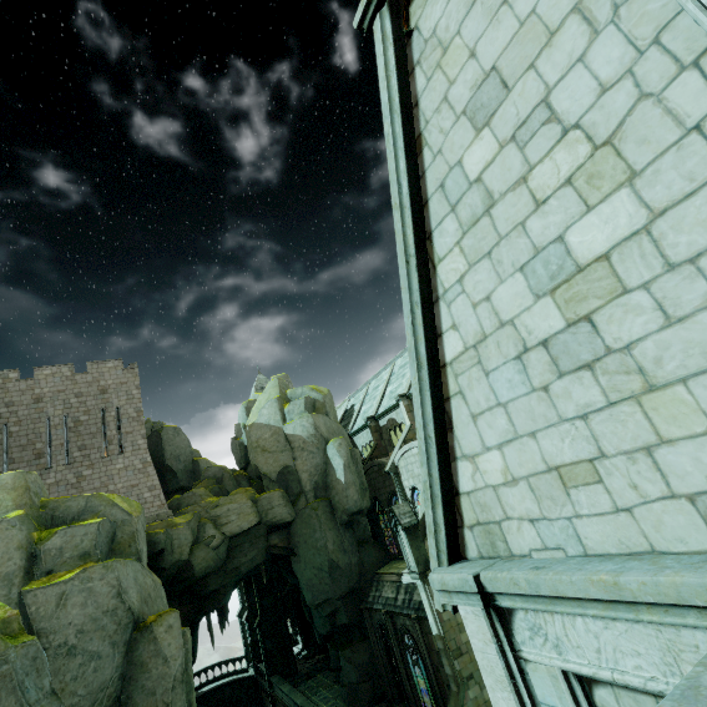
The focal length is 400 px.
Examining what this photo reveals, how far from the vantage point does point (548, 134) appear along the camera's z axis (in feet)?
10.3

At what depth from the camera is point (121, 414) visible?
95.5 ft

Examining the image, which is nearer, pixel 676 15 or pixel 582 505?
pixel 676 15

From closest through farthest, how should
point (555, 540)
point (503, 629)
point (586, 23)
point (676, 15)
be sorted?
1. point (676, 15)
2. point (586, 23)
3. point (555, 540)
4. point (503, 629)

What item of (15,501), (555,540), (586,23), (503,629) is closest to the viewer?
(586,23)

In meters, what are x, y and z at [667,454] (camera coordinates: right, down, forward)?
(2.08, 0.67, 2.71)

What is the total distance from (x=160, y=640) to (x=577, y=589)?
697 inches

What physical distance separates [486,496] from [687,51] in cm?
375

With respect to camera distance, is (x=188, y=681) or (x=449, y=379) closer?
(x=449, y=379)

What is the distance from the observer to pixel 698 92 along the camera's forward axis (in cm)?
235

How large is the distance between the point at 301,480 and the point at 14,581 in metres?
17.9

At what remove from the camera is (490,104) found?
357cm

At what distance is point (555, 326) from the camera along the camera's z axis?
329 centimetres

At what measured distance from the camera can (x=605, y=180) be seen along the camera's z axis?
284cm

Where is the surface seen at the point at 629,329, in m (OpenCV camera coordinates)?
(1.92, -0.17, 2.82)

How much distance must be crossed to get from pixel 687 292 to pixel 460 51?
3.01m

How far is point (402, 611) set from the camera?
24.1m

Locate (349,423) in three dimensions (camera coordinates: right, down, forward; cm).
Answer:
(-47, 801, 4614)

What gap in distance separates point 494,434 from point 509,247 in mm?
1782

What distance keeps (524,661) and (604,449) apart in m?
2.17

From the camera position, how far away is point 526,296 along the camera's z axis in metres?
3.48

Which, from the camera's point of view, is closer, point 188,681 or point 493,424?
point 493,424

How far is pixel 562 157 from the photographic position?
3068mm
